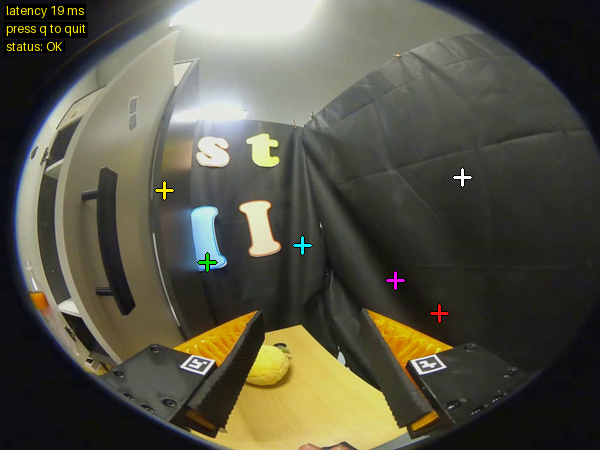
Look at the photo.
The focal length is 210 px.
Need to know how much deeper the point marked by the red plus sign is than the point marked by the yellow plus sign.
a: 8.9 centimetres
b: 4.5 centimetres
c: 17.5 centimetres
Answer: c
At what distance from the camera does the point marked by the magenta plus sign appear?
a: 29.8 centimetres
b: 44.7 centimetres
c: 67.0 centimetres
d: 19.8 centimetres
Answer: c
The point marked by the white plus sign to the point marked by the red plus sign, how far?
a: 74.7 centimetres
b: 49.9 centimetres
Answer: b
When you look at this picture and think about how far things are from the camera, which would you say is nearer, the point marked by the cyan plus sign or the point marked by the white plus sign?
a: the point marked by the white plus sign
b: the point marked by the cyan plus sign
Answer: a
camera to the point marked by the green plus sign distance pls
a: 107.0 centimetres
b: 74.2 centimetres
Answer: b
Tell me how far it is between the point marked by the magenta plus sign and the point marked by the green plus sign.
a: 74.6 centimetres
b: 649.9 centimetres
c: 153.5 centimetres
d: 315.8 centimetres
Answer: a
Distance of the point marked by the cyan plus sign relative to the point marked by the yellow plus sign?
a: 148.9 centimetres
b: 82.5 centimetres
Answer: b
